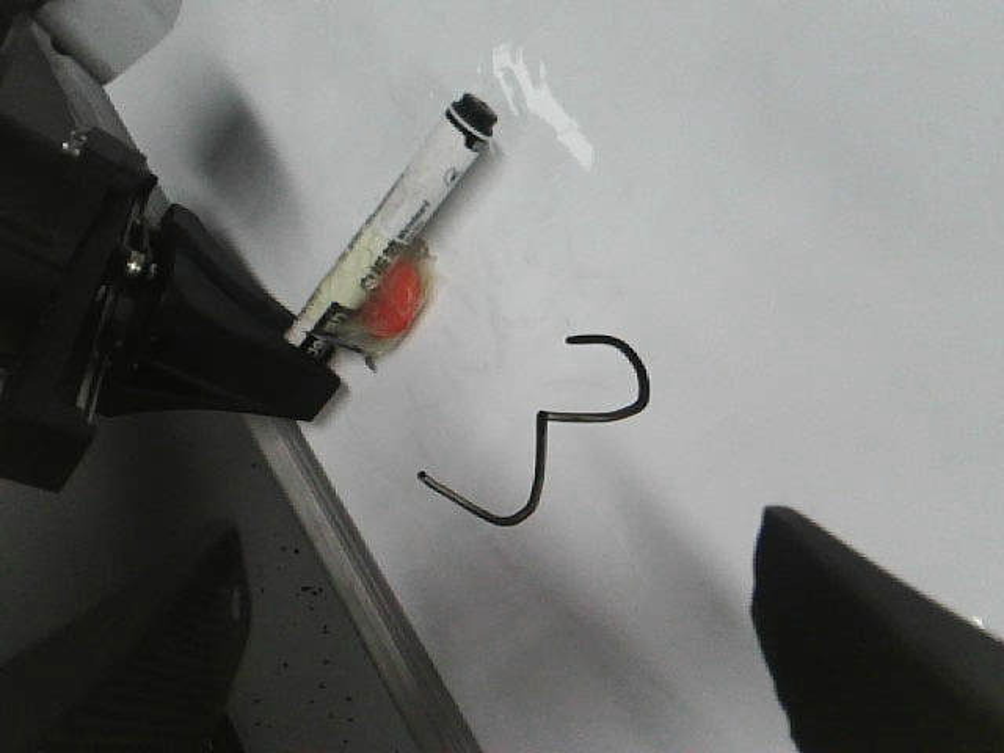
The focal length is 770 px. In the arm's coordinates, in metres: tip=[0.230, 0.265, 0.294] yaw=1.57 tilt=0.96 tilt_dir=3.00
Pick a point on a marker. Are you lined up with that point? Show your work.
Marker: pixel (461, 134)
Where the gripper would land if lowered vertically: (419, 740)
Gap right in the image ≈ -0.002 m
Gap up in the image ≈ 0.154 m
Image right, in the arm's axes = (cos(yaw), sin(yaw)) = (cos(1.57), sin(1.57)) = (0.001, 1.000)
Image up, in the arm's axes = (-sin(yaw), cos(yaw)) = (-1.000, 0.001)
Move = gap right × image right + gap up × image up = -0.002 × (0.001, 1.000) + 0.154 × (-1.000, 0.001) = (-0.154, -0.002) m
Target = tip + move = (0.230, 0.265) + (-0.154, -0.002) = (0.076, 0.263) m
Distance to move = √((-0.154)² + (-0.002)²) = 0.154 m
Lined up (within 0.02 m)? 0.154 ≥ 0.02, so no
